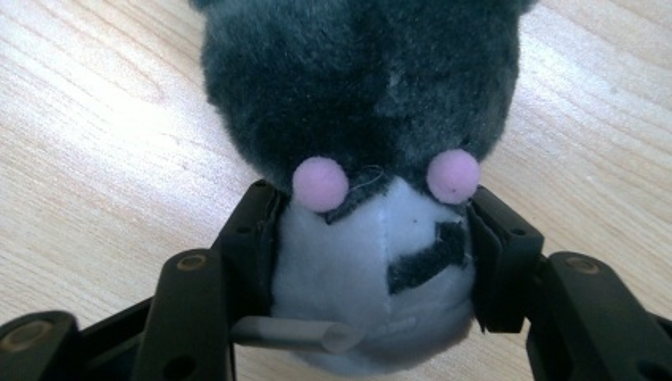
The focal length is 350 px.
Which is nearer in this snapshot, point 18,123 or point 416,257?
point 416,257

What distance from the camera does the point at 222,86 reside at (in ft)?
0.198

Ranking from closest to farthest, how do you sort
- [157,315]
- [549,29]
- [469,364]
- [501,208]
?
1. [157,315]
2. [501,208]
3. [549,29]
4. [469,364]

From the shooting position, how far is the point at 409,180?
6.2 cm

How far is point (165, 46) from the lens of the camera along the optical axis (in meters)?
0.107

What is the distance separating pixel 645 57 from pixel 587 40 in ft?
0.065

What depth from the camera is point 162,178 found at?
115mm

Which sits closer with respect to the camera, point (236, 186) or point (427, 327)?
point (427, 327)

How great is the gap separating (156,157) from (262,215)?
57 millimetres

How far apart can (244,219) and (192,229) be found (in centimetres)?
5.0

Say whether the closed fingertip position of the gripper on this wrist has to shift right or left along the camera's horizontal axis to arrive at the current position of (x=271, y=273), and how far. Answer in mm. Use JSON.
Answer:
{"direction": "left", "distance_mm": 24}

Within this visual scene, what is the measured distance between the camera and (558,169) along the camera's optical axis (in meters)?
0.115

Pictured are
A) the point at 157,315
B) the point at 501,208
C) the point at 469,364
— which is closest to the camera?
the point at 157,315

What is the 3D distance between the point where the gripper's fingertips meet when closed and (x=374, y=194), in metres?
0.050

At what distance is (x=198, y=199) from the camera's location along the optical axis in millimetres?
117

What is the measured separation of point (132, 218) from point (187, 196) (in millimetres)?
21

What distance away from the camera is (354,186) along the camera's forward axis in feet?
0.205

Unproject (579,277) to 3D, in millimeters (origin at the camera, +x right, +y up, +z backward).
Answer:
(46, -16, -65)

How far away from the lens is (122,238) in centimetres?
11.9

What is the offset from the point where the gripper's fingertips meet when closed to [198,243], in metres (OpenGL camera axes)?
(-0.056, -0.010, -0.008)

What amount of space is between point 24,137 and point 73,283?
0.052 metres

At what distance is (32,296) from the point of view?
0.403 ft

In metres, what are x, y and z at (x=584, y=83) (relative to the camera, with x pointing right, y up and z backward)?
(0.080, 0.035, -0.109)

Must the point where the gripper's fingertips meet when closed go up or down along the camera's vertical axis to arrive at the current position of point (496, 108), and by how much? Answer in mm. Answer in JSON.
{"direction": "up", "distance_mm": 23}

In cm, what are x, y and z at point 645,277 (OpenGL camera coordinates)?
(11.1, -3.1, -12.2)

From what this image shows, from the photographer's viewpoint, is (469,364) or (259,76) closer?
(259,76)

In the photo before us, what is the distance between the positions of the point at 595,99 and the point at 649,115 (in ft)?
0.062
